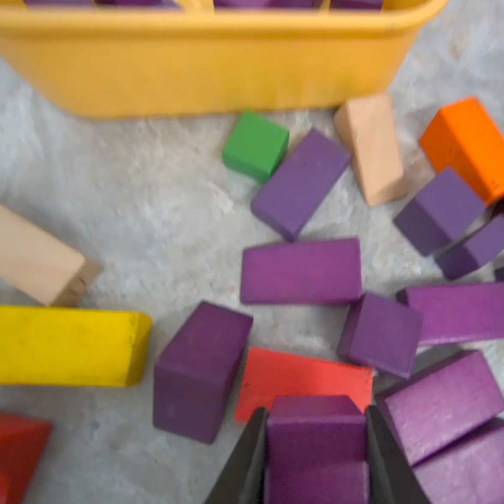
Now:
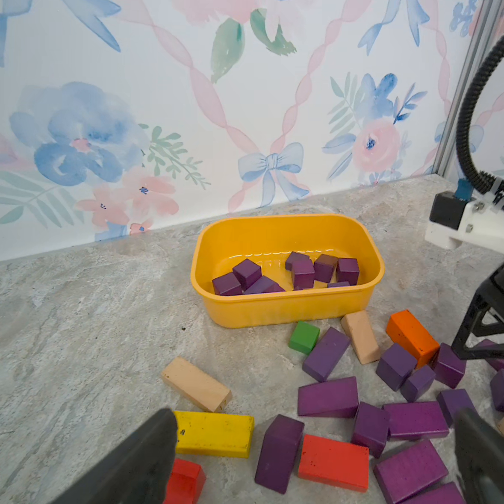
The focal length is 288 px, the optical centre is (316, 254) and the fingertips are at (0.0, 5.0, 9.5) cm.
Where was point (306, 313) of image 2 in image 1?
[261, 92]
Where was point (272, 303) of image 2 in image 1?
[167, 50]
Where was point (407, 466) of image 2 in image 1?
[438, 398]
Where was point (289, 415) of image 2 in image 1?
[224, 302]
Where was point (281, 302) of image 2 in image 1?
[191, 50]
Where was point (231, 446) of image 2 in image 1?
[91, 376]
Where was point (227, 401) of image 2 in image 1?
[89, 277]
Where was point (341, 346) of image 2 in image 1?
[331, 168]
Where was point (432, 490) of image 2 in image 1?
[477, 438]
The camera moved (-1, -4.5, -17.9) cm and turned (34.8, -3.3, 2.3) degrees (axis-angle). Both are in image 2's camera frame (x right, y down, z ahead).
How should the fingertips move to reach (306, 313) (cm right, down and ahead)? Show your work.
Match in image 1: (261, 92)
Lens distortion: small, but non-square pixels can throw off triangulation
Estimated depth ≈ 36.2 cm
Right of the camera ≈ -1.3 cm
Down from the camera ≈ 6.9 cm
From the fingertips = (right, down, depth) − fingertips = (-1.3, 6.9, 36.2) − (0.0, 5.0, 9.5) = (-1.3, 1.9, 26.7) cm
Would the fingertips close on that exact spot? no
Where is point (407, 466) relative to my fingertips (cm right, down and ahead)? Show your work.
Match in image 1: (438, 398)
Lens distortion: small
Corrected for the turn = (438, 398) rotated by (-34.8, 3.3, -2.3) degrees = (594, 788)
Disparity in y = 788 − 466 = 322 px
Pixels from centre = 788 − 254 = 534 px
Depth = (focal length × move down − pixels from centre × move ahead) / disparity = (288 × (-4.5) − 534 × (-17.9)) / 322 = (-1296 − (-9558.6)) / 322 = 8262.6 / 322 = 25.7 cm
Right of the camera ≈ 8.1 cm
Down from the camera ≈ 17.7 cm
From the fingertips = (right, down, depth) − fingertips = (8.1, 17.7, 25.7) − (0.0, 5.0, 9.5) = (8.1, 12.7, 16.2) cm
Would the fingertips close on that exact spot? no
